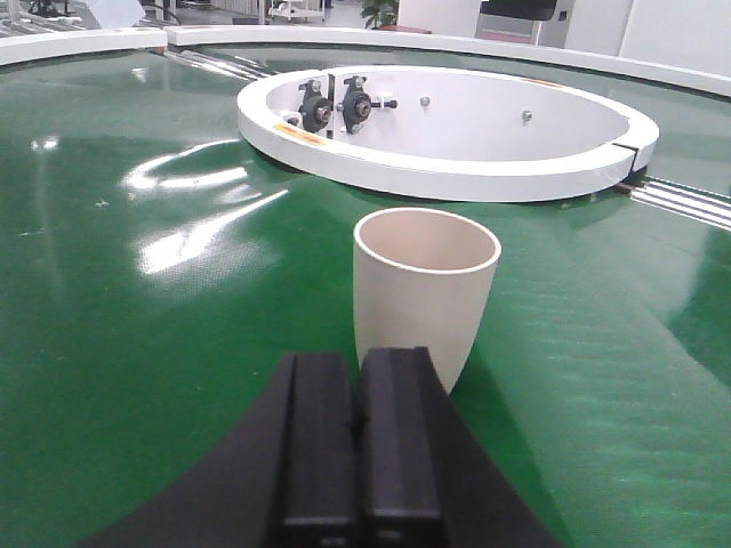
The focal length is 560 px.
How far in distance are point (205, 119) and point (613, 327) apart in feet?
2.073

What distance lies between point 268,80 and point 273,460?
0.891 meters

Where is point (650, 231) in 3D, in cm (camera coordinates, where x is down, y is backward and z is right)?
(-1.9, -57.7, 30.3)

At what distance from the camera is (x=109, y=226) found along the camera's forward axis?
50.3 centimetres

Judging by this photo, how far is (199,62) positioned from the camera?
120.7cm

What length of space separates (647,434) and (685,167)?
58.5 cm

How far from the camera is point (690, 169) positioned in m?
0.773

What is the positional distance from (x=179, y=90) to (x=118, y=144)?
31.0 cm

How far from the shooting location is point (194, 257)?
18.33 inches

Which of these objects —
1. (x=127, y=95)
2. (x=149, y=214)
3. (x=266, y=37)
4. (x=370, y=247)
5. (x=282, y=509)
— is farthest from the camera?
(x=266, y=37)

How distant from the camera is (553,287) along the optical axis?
46.3 centimetres

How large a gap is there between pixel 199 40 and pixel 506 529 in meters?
1.448

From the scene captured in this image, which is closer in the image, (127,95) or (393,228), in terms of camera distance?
(393,228)

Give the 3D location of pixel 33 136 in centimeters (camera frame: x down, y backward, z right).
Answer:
(-14.0, -70.2, -39.1)

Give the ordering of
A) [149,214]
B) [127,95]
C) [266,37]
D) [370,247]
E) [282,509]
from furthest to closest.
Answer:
1. [266,37]
2. [127,95]
3. [149,214]
4. [370,247]
5. [282,509]

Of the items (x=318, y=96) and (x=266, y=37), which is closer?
(x=318, y=96)

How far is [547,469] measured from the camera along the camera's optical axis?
0.973 feet

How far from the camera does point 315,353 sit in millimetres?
119

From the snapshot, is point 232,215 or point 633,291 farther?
point 232,215

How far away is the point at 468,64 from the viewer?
1429 mm

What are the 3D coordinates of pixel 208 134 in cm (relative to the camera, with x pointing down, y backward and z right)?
(-15.7, -76.8, -19.4)

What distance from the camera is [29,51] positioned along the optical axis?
107.2 cm

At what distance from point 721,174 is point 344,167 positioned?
1.734ft
